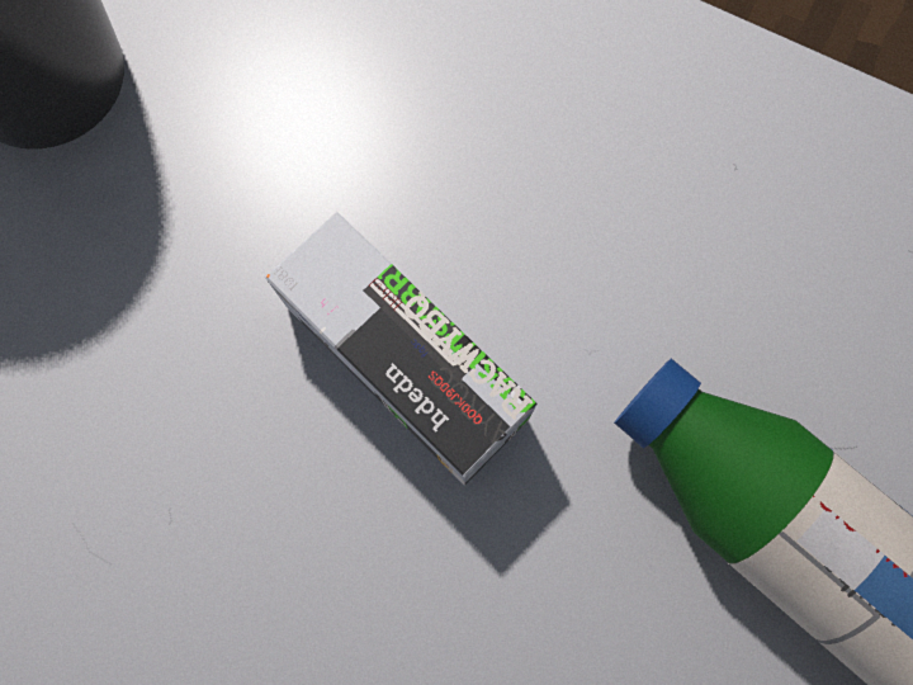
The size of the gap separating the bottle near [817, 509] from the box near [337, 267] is 0.028 m.
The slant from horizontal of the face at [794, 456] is 21 deg.
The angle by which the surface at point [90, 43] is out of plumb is 7 deg.
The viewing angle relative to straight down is 14 deg.
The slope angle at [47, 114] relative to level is 82 deg.
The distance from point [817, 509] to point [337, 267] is 0.172 m.
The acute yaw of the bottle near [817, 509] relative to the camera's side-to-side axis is 42 deg.
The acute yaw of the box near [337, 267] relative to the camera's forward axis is 44 deg.
